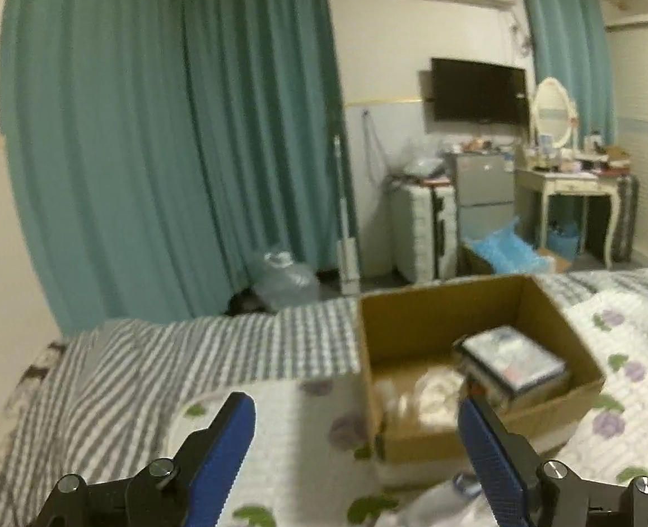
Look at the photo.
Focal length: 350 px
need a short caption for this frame Open box on a bedroom bed
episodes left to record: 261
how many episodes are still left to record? There are 261 episodes left to record.
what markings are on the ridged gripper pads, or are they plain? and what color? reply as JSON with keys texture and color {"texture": "ridged", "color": "blue"}
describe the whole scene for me A bedroom seen from above a bed, with an open box holding a few items between two gripper fingers. Long curtains hang on the left, and a wall-mounted TV, a suitcase, a small fridge-like cabinet and a white vanity with an oval mirror are along the back. The image is somewhat blurry.
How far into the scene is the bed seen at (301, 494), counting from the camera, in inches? The bed seen at (301, 494) sits about 11.0 inches away.
